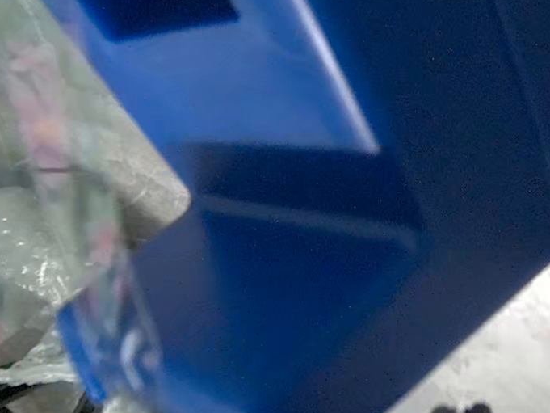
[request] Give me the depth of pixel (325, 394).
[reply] 6.0 centimeters
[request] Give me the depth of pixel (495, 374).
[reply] 12.6 centimeters
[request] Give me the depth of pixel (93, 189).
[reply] 25.3 centimeters
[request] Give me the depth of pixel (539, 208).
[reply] 7.5 centimeters
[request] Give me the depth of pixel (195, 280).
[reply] 7.7 centimeters
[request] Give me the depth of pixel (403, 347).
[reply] 6.5 centimeters
